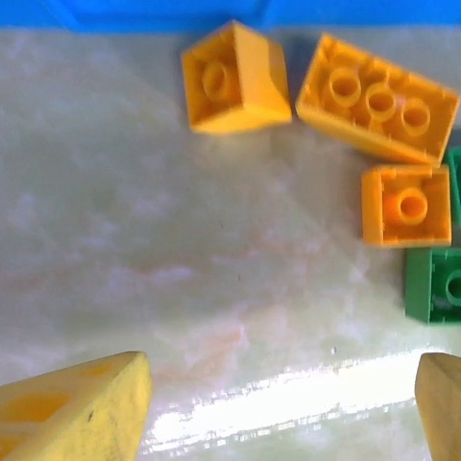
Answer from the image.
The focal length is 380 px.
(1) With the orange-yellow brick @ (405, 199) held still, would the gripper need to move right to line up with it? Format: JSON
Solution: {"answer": true}
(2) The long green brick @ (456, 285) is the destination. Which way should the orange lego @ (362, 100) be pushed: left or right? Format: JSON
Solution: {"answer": "right"}
